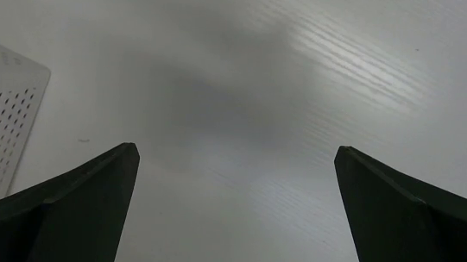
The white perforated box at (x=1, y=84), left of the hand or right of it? Left
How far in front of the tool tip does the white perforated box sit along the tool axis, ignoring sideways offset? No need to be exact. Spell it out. Eighty-nine millimetres
